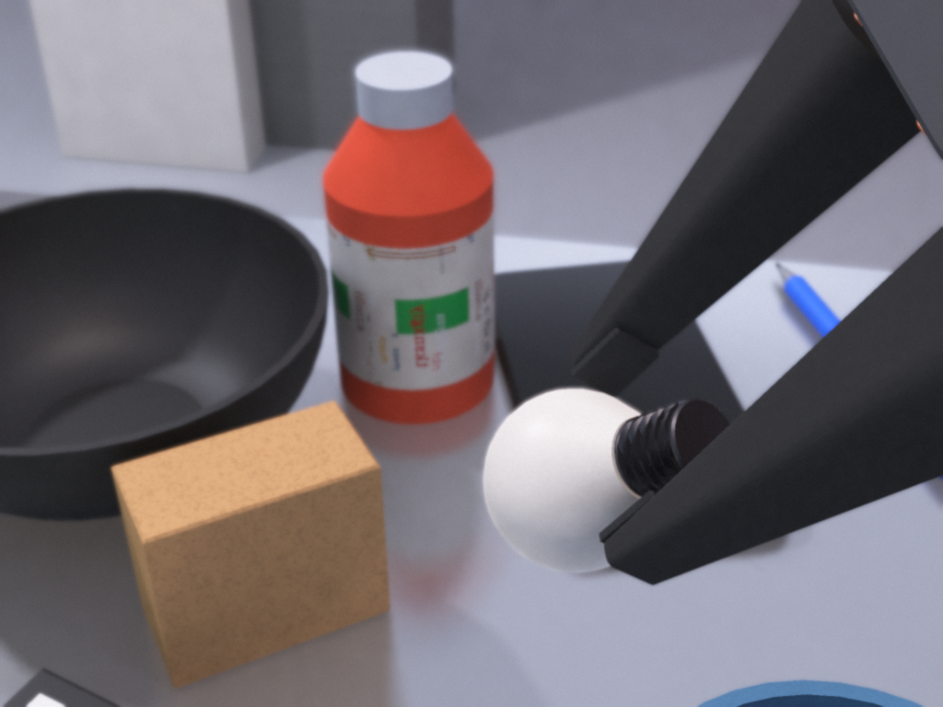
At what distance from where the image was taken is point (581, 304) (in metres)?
0.491

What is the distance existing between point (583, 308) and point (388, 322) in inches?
3.79

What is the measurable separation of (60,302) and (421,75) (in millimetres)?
167

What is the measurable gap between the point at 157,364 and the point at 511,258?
0.501ft

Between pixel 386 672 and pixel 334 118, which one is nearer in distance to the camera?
pixel 386 672

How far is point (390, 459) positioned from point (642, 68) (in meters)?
2.233

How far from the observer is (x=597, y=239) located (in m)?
2.007

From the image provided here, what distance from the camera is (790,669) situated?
0.355m

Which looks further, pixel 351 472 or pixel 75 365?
pixel 75 365

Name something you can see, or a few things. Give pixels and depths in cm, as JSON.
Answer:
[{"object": "bowl", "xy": [143, 335], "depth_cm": 47.3}, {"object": "bottle", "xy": [411, 248], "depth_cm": 40.5}]

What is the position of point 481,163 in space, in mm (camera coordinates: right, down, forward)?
(3, -61, 414)

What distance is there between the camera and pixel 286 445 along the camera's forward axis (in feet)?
1.146

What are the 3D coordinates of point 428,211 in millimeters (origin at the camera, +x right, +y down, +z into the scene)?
(-13, -44, 399)

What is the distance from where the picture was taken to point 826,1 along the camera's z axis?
242mm

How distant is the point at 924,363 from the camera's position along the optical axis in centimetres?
18.5

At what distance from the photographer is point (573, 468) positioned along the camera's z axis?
0.251m

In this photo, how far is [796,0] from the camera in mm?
2849

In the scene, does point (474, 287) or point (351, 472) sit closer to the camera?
point (351, 472)
